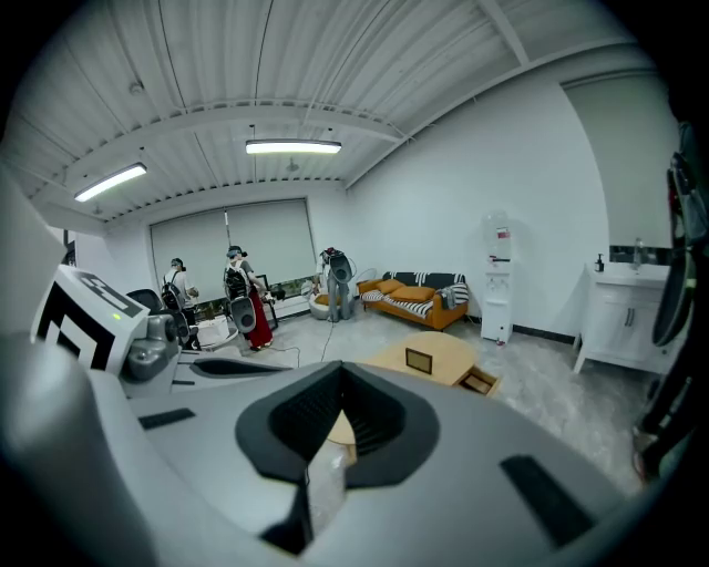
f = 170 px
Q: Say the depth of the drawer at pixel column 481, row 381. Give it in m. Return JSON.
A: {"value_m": 0.665}
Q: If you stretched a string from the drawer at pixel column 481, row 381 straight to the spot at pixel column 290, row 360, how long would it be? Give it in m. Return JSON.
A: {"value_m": 1.805}
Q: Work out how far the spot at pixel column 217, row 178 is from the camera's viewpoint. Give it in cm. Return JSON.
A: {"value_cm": 206.2}
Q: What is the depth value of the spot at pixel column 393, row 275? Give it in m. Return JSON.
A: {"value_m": 2.925}
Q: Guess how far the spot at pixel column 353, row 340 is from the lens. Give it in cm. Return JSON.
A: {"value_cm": 206.6}
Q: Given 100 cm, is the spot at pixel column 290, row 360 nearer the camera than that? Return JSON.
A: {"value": false}
